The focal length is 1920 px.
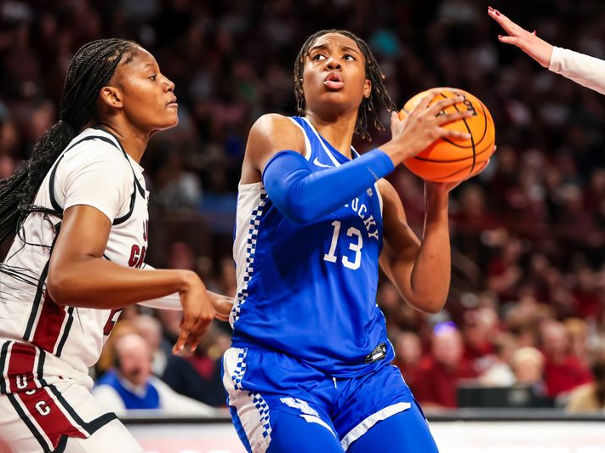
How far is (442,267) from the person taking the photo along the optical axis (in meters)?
7.30

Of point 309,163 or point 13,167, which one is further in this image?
point 13,167

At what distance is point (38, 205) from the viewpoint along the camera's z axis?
6.09 meters

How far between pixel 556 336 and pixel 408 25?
12.2 m

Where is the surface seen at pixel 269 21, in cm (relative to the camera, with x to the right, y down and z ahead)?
(-48, -297, 2778)

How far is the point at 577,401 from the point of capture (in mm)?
15263

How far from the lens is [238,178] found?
73.7 feet

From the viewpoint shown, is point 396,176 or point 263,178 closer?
point 263,178

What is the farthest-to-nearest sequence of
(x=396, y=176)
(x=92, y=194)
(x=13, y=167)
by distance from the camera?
(x=396, y=176)
(x=13, y=167)
(x=92, y=194)

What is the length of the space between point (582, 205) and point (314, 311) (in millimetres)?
21752

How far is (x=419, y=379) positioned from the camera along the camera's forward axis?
17425 mm

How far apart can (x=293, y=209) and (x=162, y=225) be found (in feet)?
44.6

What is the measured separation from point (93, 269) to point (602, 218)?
22479mm

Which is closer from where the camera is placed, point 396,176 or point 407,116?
point 407,116

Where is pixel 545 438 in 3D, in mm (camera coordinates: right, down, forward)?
(1434, 1248, 11324)

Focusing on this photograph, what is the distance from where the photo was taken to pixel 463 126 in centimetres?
673

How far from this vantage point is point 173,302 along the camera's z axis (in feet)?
24.4

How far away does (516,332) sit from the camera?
2091 centimetres

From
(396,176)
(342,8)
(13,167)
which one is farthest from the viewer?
(342,8)

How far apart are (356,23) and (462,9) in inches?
152

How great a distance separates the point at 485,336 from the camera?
20.4 meters

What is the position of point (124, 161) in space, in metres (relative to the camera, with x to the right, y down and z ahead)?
(-0.56, -0.21, 6.06)

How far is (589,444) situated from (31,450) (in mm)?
6261
